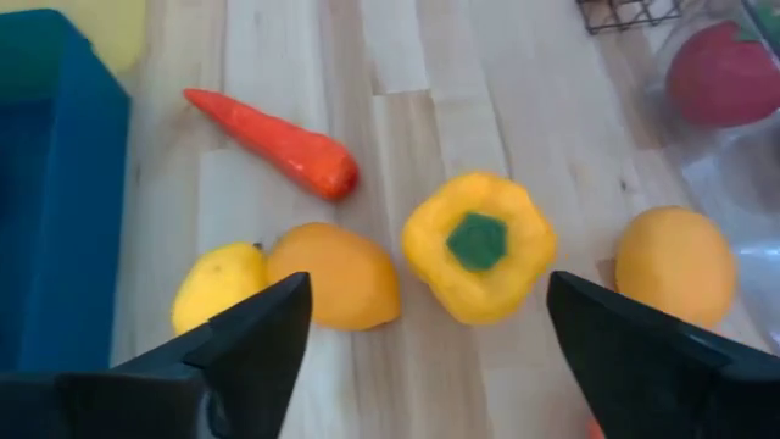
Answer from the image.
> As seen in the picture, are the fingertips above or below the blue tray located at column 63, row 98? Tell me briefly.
In the picture, the fingertips are below the blue tray located at column 63, row 98.
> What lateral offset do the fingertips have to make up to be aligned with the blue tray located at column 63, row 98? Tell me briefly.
Looks like 0.201 metres left.
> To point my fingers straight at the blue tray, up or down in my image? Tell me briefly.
Camera frame says up.
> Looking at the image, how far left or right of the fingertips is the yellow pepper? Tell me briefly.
Maybe 0.030 metres right.
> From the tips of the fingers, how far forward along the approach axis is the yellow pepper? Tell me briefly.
Still 0.078 metres.
